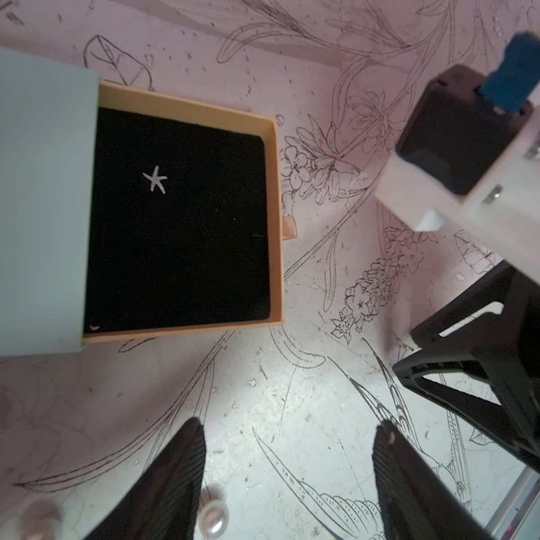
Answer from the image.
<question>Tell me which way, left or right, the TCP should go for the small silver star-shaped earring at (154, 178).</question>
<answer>Left.</answer>
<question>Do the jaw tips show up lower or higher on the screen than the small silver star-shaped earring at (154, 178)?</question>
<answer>Lower.</answer>
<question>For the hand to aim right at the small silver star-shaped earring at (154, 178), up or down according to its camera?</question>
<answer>Up.</answer>
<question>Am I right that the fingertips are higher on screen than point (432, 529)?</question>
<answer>Yes.</answer>
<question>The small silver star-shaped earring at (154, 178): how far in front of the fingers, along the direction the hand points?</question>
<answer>2.6 in.</answer>
